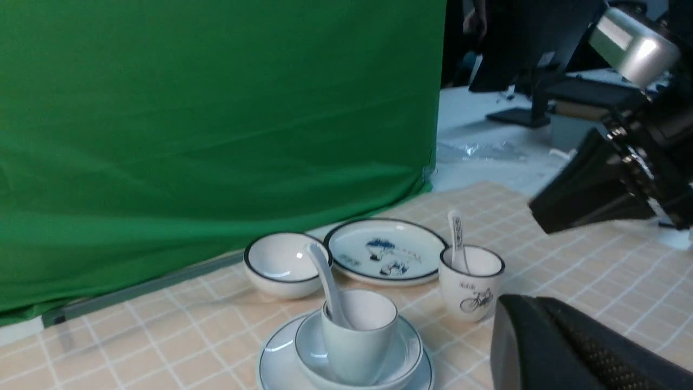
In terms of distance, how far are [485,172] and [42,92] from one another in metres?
0.863

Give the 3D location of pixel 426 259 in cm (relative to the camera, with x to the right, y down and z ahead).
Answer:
(11.6, 8.7, 72.6)

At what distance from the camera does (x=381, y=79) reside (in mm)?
821

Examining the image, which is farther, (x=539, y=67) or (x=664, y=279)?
(x=539, y=67)

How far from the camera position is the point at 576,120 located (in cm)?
125.7

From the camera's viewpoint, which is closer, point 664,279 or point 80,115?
point 80,115

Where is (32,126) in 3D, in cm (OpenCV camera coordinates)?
(-34.2, -8.1, 53.3)

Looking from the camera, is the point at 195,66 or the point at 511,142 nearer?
the point at 195,66

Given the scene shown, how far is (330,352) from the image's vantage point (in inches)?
18.20

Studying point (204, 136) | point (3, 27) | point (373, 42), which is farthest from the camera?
point (373, 42)

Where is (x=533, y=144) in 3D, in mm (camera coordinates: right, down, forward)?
(495, -150, 1315)

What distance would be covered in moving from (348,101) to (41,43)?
42.6 cm

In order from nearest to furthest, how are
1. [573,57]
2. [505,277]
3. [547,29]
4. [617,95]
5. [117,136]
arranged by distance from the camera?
[117,136]
[505,277]
[617,95]
[547,29]
[573,57]

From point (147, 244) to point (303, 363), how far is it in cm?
30.7

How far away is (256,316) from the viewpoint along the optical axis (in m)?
0.593

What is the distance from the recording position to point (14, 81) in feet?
1.668

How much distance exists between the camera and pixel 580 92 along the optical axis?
1.285m

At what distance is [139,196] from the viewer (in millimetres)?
627

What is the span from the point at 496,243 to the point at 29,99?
66.8 centimetres

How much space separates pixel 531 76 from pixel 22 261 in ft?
4.667

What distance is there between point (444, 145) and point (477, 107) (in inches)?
19.59

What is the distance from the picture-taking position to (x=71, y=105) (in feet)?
1.803

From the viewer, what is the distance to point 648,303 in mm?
664
